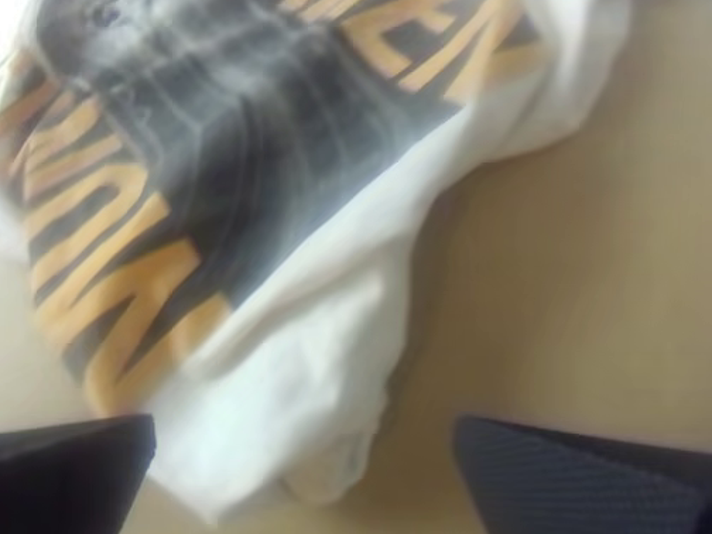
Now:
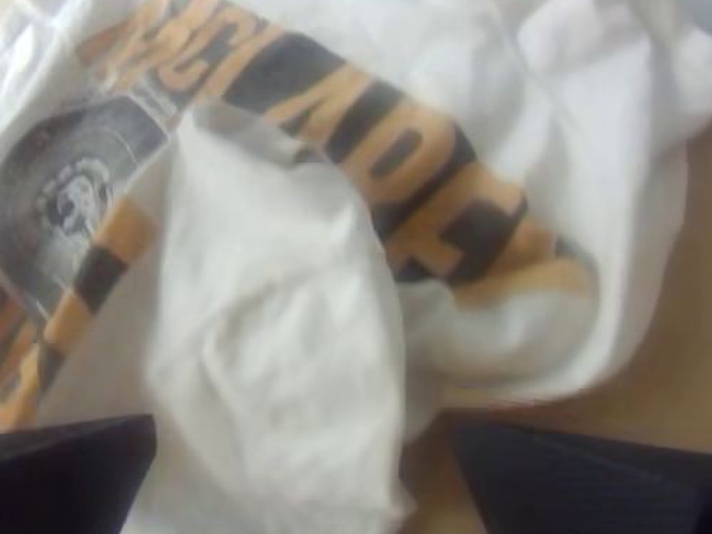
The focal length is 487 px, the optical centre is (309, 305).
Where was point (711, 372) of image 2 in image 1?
[666, 149]
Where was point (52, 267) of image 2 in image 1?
[94, 53]
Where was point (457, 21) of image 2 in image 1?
out of view
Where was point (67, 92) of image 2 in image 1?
out of view
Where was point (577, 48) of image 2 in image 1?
out of view
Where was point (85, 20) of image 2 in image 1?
out of view
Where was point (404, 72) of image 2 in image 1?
out of view
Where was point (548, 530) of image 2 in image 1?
on the gripper
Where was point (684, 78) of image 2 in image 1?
out of view
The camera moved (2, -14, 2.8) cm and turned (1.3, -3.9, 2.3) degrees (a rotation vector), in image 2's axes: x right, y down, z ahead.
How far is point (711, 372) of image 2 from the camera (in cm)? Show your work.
In image 1: (666, 149)
Lens distortion: too large to triangulate
Estimated depth ~ 19.5 cm
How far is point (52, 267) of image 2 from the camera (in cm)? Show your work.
In image 1: (94, 53)
Lens distortion: too large to triangulate
Estimated depth ~ 27.4 cm
